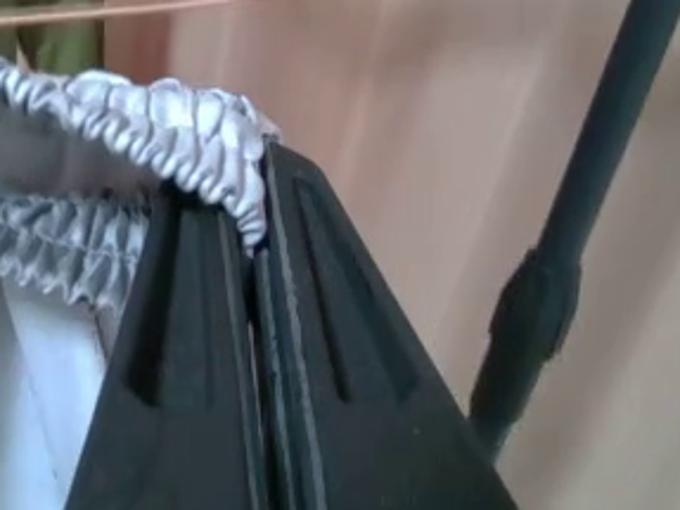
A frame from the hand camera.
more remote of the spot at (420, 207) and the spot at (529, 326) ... the spot at (420, 207)
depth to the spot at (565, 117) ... 64 centimeters
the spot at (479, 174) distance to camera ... 68 centimeters
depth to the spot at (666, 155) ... 66 centimeters
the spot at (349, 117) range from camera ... 66 centimeters
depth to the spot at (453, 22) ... 61 centimeters
